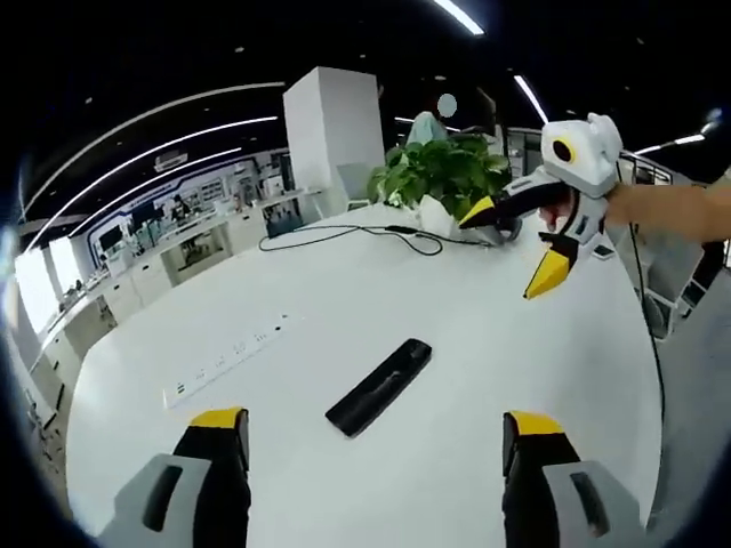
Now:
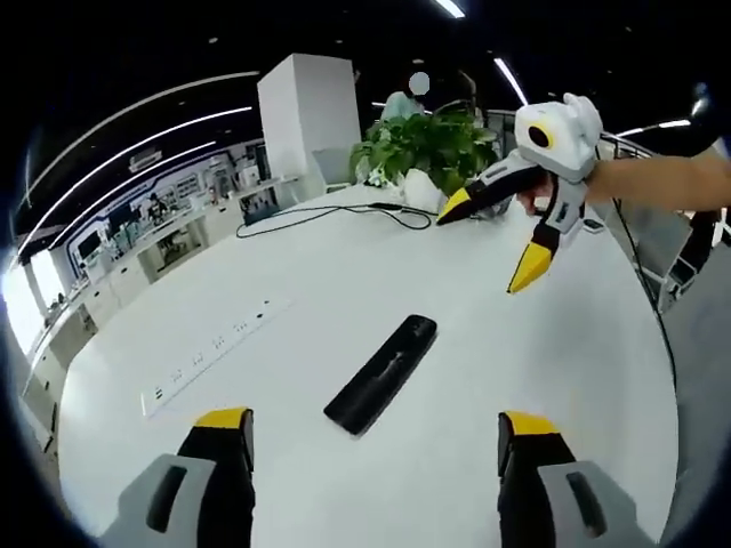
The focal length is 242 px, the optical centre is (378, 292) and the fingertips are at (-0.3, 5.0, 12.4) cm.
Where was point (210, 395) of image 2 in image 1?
[229, 394]
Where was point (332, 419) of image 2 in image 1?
[332, 422]
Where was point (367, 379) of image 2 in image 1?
[366, 390]
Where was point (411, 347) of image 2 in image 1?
[408, 366]
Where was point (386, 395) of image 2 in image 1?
[381, 405]
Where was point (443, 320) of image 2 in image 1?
[441, 340]
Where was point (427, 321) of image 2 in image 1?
[423, 345]
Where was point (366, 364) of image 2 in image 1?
[366, 378]
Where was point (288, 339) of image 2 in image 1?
[301, 351]
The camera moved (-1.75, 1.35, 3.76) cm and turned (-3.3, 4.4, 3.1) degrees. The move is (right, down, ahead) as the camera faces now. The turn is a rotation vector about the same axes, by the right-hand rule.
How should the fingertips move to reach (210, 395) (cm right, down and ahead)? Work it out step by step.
Same point in image 1: (229, 394)
Lens distortion: too large to triangulate
Depth ≈ 21.6 cm
Right of the camera ≈ -19.9 cm
Down from the camera ≈ 12.2 cm
Offset = (right, down, depth) - fingertips = (-19.9, 12.2, 21.6) - (-0.3, 5.0, 12.4) = (-19.6, 7.2, 9.2) cm
Between the fingers? no
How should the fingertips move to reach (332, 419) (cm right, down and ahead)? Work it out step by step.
Same point in image 1: (332, 422)
Lens distortion: too large to triangulate
Depth ≈ 18.4 cm
Right of the camera ≈ -3.9 cm
Down from the camera ≈ 10.8 cm
Offset = (right, down, depth) - fingertips = (-3.9, 10.8, 18.4) - (-0.3, 5.0, 12.4) = (-3.6, 5.8, 6.0) cm
Between the fingers? no
